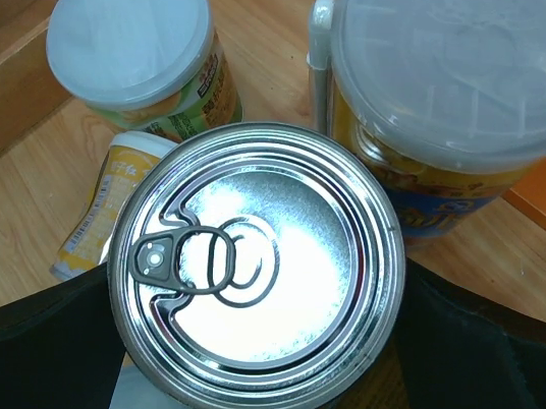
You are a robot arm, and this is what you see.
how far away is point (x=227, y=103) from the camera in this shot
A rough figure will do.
Roughly 22 cm from the viewpoint.
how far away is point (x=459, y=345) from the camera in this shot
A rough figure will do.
Roughly 8 cm from the viewpoint.
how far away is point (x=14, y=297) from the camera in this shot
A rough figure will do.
Roughly 24 cm from the viewpoint.
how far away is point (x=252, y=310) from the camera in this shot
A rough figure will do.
Roughly 10 cm from the viewpoint.
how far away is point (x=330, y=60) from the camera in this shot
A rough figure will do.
Roughly 10 cm from the viewpoint.
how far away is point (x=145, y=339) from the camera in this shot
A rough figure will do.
Roughly 10 cm from the viewpoint.
